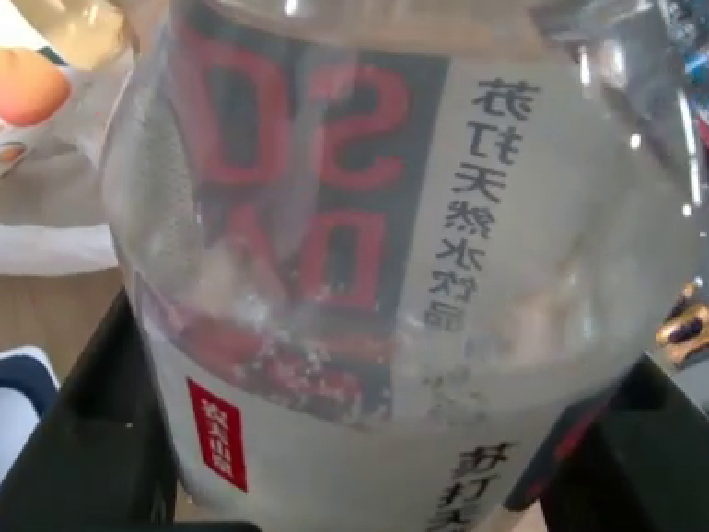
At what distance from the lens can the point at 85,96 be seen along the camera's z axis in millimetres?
314

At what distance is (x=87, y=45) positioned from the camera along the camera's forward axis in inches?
11.23

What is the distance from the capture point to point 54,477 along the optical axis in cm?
6.6

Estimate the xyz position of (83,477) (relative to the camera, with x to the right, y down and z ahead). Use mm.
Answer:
(-32, 25, 67)

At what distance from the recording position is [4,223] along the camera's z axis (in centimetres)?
32.5

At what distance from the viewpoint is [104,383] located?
8.1 centimetres

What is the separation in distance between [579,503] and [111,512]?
0.200 feet

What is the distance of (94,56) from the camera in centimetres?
29.0

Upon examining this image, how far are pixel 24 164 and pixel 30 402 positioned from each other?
0.168 m

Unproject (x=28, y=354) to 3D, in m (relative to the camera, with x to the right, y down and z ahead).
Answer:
(-0.141, 0.038, 0.247)

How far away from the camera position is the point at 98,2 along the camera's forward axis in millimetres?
280

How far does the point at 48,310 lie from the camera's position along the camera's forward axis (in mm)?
356

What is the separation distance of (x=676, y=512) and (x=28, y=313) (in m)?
0.355

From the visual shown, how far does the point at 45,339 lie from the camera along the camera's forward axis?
34.5 cm

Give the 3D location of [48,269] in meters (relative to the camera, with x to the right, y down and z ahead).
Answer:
(-0.163, 0.002, 0.306)
